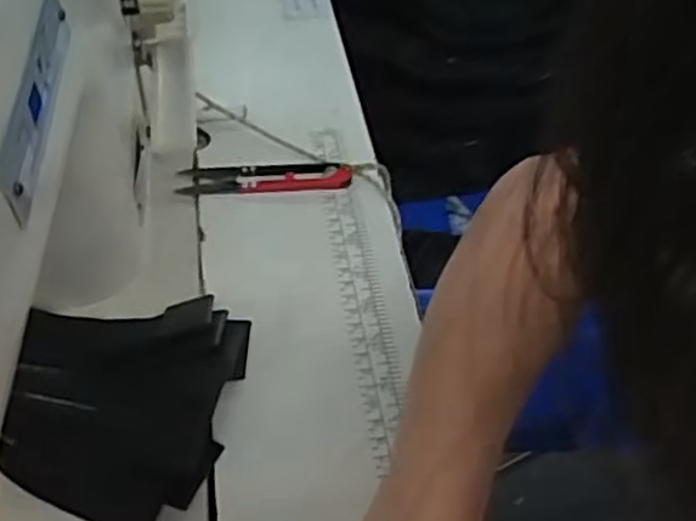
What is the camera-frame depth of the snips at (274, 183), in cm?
50.0
